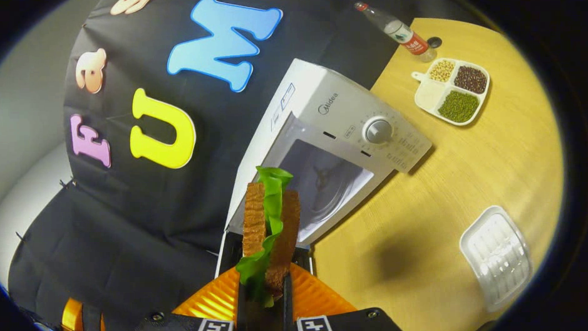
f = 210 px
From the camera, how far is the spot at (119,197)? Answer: Around 688 millimetres.
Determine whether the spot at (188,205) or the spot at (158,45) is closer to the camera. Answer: The spot at (158,45).
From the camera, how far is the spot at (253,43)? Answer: Around 460 millimetres.
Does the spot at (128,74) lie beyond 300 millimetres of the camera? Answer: Yep.
